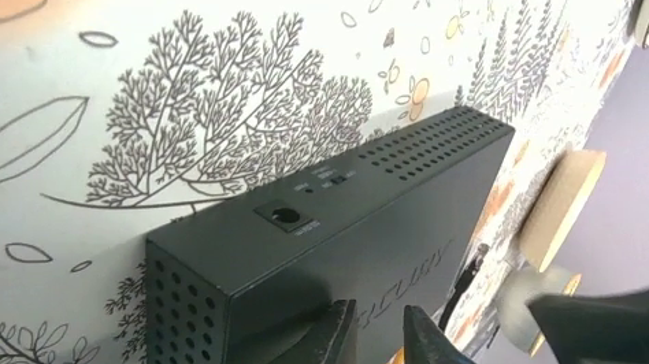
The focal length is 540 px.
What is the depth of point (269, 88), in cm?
12.0
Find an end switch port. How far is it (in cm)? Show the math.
Pixel: (277, 214)
Endpoints: (262, 205), (302, 226)
Size in the image = √((302 − 262)² + (226 − 205)²) = 45 px
True size ≈ 1.1 cm
Distance from the camera = focal length × true size ÷ size in the image = 540 × 1.1 ÷ 45 = 13.2 cm
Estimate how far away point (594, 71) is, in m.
0.476
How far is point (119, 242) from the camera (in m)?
0.105
